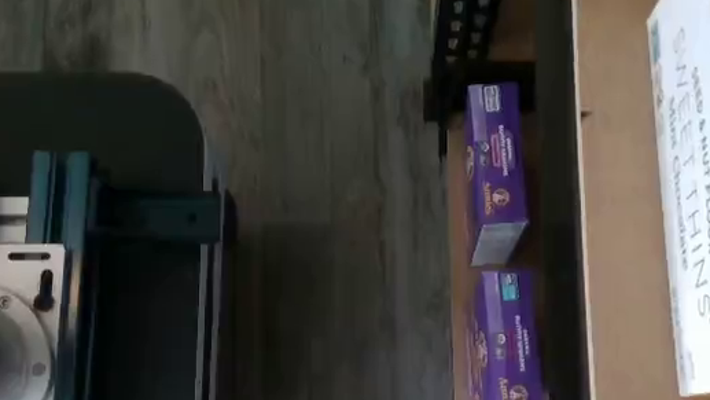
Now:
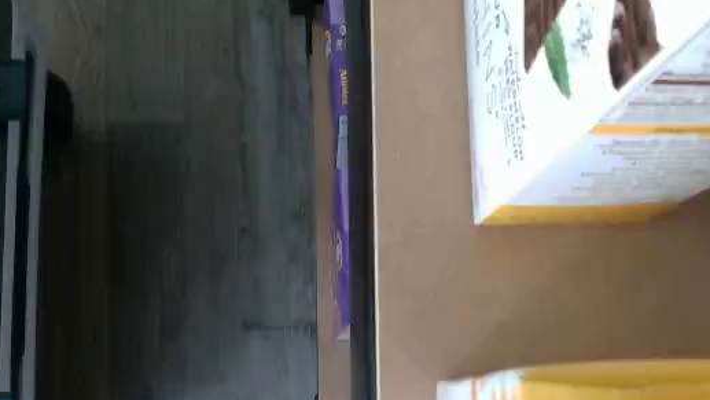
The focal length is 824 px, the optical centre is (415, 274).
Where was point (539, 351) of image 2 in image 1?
out of view
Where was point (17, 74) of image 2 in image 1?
[210, 206]
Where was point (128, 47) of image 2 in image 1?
[280, 157]
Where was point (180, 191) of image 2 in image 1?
[326, 287]
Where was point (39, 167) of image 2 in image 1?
[219, 278]
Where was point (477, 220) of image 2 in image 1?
[683, 393]
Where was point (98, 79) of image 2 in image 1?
[254, 186]
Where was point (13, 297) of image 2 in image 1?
[202, 399]
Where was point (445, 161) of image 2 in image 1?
[652, 341]
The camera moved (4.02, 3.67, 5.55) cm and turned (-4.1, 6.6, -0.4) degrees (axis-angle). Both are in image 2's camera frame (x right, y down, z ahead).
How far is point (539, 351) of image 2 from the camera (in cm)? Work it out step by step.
Match in image 1: out of view, so can't triangulate
Depth by eye ~ 24.4 cm
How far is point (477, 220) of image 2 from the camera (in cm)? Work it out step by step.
Match in image 1: (683, 393)
Lens distortion: small
Corrected for the turn = (683, 393) rotated by (4.1, -6.6, 0.4) degrees = (579, 332)
Shift in y = 332 - 220 = 112 px
Pixels from centre = 332 - 274 = 58 px
Depth = (focal length * move down - pixels from centre * move ahead) / shift = (824 * 3.67 - 58 * 5.55) / 112 = (3024.08 - 321.9) / 112 = 2702.18 / 112 = 24.1 cm
